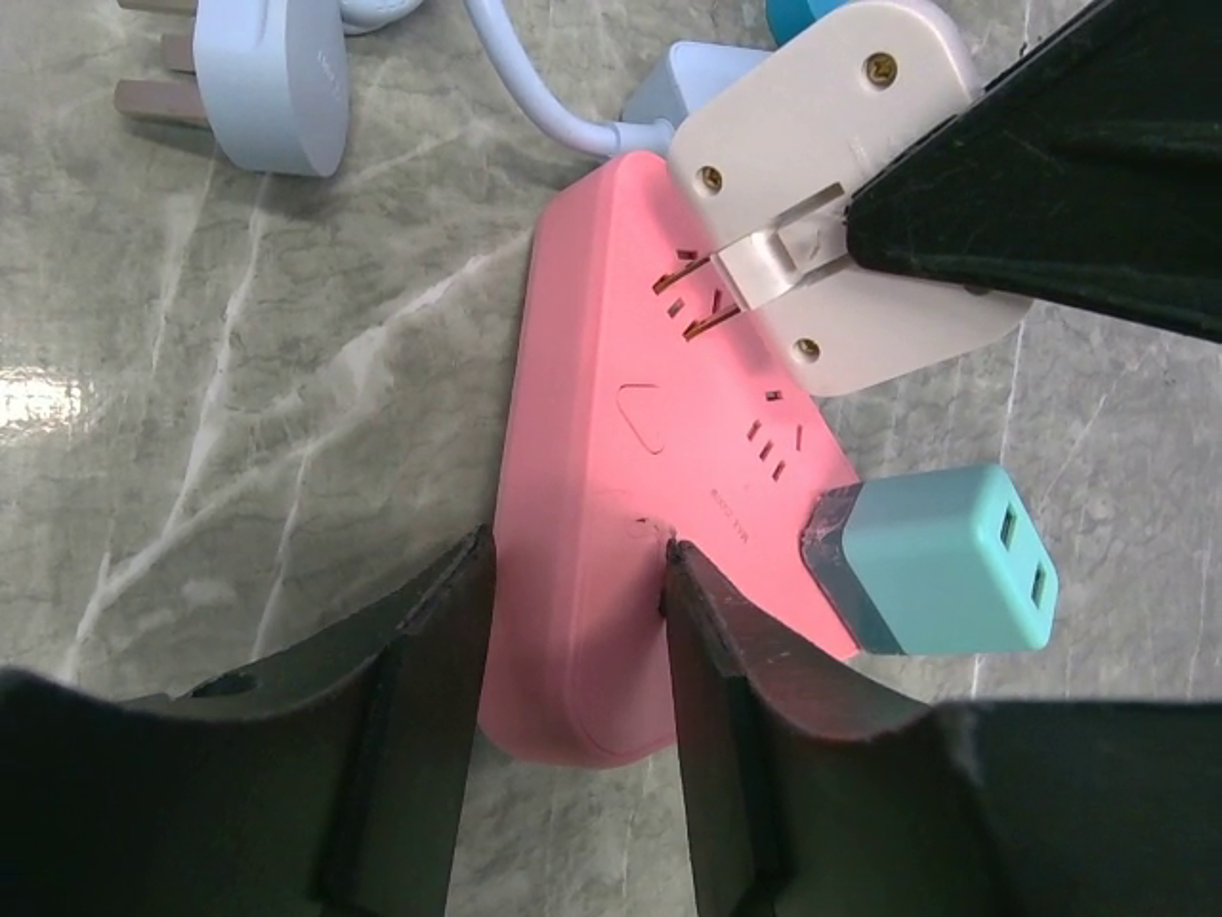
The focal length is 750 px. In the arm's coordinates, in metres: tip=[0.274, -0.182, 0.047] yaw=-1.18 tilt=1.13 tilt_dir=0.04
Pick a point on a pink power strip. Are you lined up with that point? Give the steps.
Pink power strip: at (594, 480)
Going straight down, the gripper lands at: (578, 552)
Error right in the image ≈ -0.002 m
Error up in the image ≈ 0.014 m
Image right, in the arm's axes = (cos(yaw), sin(yaw)) = (cos(-1.18), sin(-1.18)) = (0.381, -0.925)
Image up, in the arm's axes = (-sin(yaw), cos(yaw)) = (0.925, 0.381)
Move = error right × image right + error up × image up = -0.002 × (0.381, -0.925) + 0.014 × (0.925, 0.381) = (0.012, 0.007) m
Target = tip + move = (0.274, -0.182) + (0.012, 0.007) = (0.286, -0.175) m
Distance to move = √(0.012² + 0.007²) = 0.014 m
Lined up (within 0.02 m)? 0.014 < 0.02, so yes
